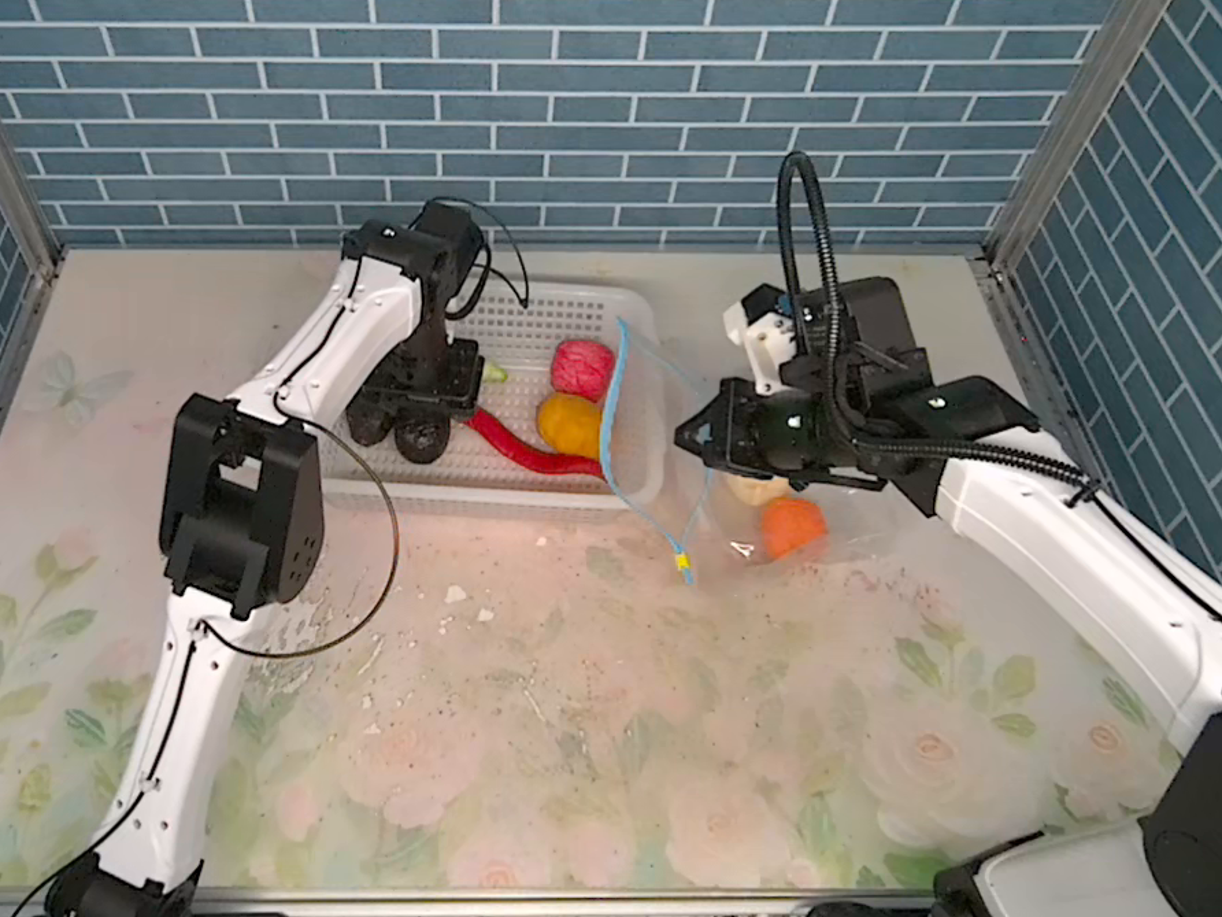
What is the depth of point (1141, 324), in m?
1.017
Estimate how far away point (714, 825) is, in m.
0.824
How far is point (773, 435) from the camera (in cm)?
72.5
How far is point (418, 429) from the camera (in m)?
0.999
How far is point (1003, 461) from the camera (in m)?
0.562
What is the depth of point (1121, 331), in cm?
105.7
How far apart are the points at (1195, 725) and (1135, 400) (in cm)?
68.7
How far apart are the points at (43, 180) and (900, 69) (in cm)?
97.9
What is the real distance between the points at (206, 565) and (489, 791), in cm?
34.5
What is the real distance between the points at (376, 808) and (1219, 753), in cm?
60.4
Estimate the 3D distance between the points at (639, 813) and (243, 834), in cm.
32.2
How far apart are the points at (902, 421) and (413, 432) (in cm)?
51.5
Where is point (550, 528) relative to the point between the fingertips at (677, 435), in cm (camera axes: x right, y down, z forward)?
-9.6, 10.7, 15.6
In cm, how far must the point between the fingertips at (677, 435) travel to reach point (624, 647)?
21.8
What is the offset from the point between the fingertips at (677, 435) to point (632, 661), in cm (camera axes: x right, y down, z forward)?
-2.8, 21.0, 7.0
